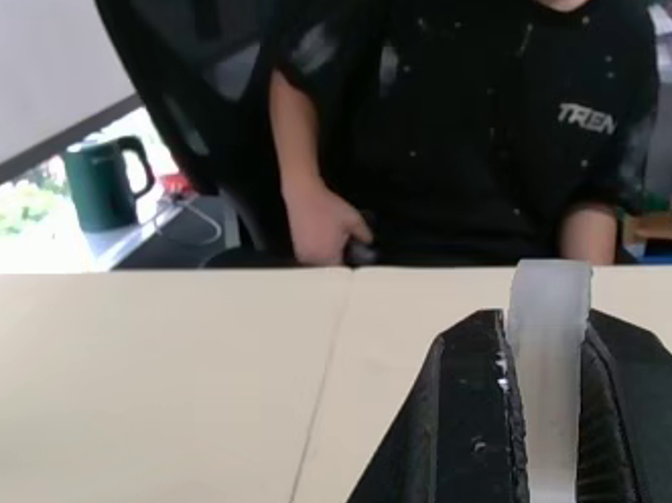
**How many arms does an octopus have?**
Eight arms.

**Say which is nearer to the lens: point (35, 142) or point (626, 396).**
point (626, 396)

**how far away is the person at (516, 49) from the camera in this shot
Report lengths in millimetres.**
904

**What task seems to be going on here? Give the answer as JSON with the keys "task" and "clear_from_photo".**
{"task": "no specific task can be made out; a gripper is over a mostly bare tabletop while someone sits across from it", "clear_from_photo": false}

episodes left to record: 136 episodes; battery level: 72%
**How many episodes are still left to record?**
There are 136 episodes left to record.

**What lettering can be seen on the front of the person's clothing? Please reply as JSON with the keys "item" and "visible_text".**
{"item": "shirt", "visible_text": "TREN"}

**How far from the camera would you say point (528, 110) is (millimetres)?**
920

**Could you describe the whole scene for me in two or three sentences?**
A person in a dark shirt sits behind a pale tabletop, with their head out of view. A black gripper with a whitish, translucent strip at its middle reaches in from the bottom right. Behind them on the left, a dark green mug stands near a bright window.

